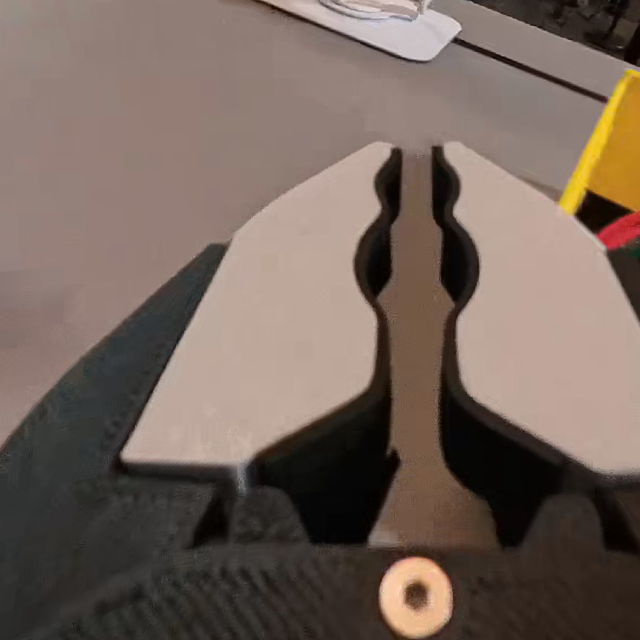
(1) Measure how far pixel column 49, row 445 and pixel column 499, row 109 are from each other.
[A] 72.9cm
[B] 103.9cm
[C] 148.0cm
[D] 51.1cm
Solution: D
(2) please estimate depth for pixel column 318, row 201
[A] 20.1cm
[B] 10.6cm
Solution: B
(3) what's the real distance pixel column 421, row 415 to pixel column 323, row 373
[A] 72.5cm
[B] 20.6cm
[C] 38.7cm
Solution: B
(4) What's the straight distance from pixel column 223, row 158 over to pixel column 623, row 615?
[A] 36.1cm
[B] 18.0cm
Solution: A
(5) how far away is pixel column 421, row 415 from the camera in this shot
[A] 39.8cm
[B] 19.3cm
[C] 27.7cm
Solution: C
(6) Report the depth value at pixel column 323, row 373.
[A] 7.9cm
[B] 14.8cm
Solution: A
